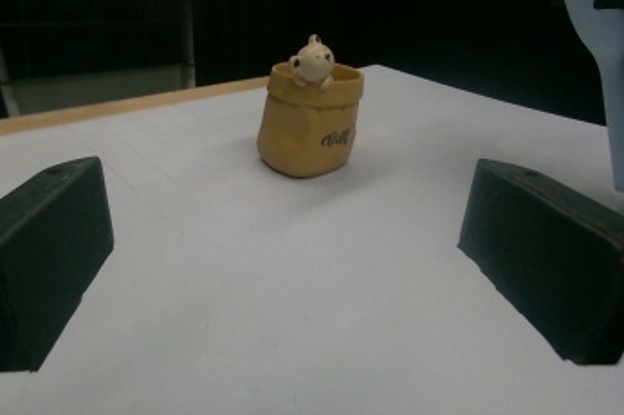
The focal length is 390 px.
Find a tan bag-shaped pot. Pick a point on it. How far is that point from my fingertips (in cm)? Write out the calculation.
Where the fingertips would meet: at (284, 183), depth: about 10.8 cm
Tan bag-shaped pot: at (309, 127), depth: about 29.6 cm
Ahead = object depth - fingertip depth = 29.6 - 10.8 = 18.8 cm
Right of the fingertips: about 2.7 cm
Down from the fingertips: about -5.1 cm
Distance = sqrt(ahead^2 + right^2 + down^2) = sqrt(18.8^2 + 2.7^2 + (-5.1)^2) = 19.7 cm
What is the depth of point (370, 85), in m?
0.579
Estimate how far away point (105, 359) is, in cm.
16.8
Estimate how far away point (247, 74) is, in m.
2.442
